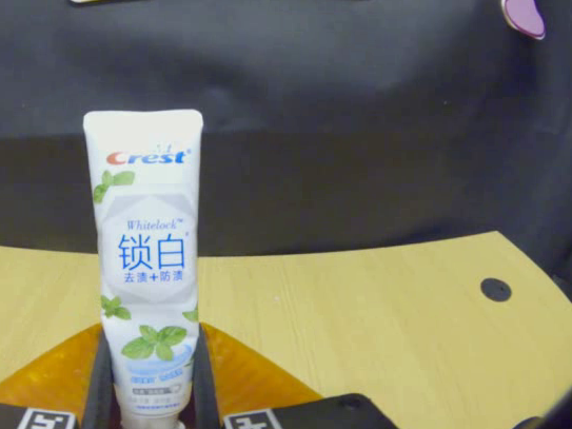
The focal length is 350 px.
Please tell me the depth of the surface at [401, 305] as seen from the camera. Measure in millimeters. A rough figure will do. Spell it out. Answer: Three hundred eighty-four millimetres
How far away from the viewer does the toothpaste at [149, 259] sit? Measure in millimeters. A rough figure will do. Spell it out. Answer: One hundred six millimetres
Guess how far the surface at [277, 352] is from the lens. Measure in millimeters. A rough figure will do. Spell it out. Answer: Two hundred ninety-nine millimetres
Need depth of the surface at [38, 104] from the camera. Measure in millimeters. A rough figure will do. Spell it out. Answer: Three hundred fifteen millimetres
The surface at [273, 120] or the surface at [168, 252]: which one is nearer the camera? Answer: The surface at [168, 252]
How far does the surface at [50, 180] lie from the point of view of this shot? Measure in millimeters. A rough figure will do. Spell it out. Answer: Three hundred sixty-six millimetres
What's the distance from my viewpoint to the surface at [380, 142]? Measure in millimeters. A rough figure will do. Spell it out. Answer: Four hundred thirty-five millimetres
